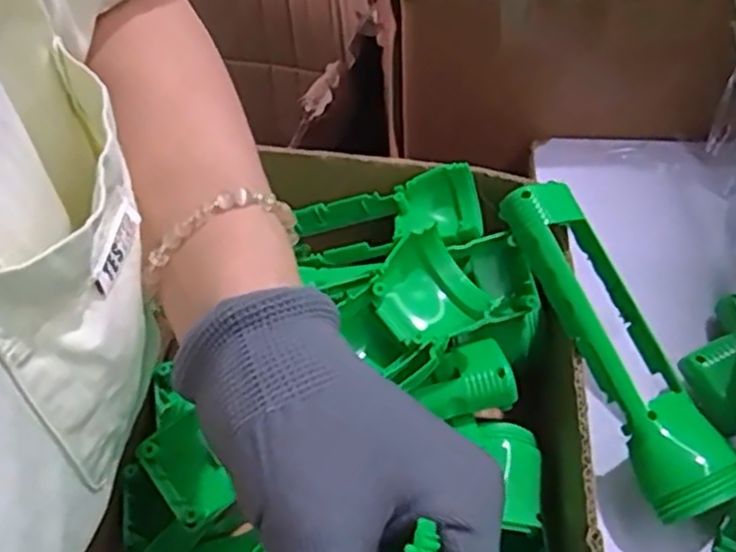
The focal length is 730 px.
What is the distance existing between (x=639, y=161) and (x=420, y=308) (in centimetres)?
22.7

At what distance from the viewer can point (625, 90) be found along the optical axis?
47.9 centimetres

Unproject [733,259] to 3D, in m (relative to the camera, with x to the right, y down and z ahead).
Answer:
(0.216, -0.010, 0.422)

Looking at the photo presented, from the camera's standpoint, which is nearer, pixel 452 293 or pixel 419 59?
pixel 452 293

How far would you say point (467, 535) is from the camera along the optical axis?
0.186 m

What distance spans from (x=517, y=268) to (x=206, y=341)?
0.202 meters

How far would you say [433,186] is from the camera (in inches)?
16.00

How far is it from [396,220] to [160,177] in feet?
0.600

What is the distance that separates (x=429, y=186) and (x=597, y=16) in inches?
6.28

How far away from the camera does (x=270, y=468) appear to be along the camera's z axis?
0.185 meters

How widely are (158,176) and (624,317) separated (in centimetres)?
23.0

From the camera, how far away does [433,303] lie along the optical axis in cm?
34.5

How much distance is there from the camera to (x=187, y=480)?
31.6 cm

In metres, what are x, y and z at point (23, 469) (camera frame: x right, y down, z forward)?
(-0.091, 0.051, 0.198)

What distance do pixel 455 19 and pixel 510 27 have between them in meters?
0.038

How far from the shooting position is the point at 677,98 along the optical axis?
47.1 cm

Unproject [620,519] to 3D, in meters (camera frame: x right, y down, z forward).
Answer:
(0.112, 0.107, 0.321)

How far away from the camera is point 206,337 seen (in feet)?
0.688

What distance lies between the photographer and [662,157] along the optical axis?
1.577 feet
